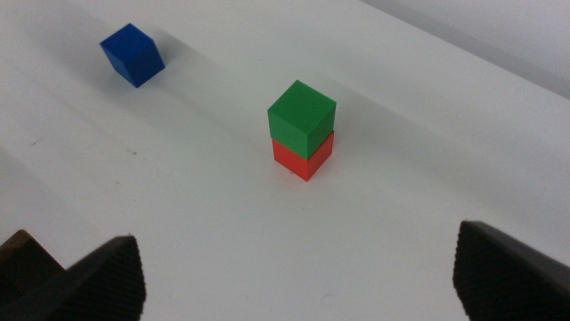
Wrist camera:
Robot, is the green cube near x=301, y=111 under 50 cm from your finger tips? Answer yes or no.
Yes
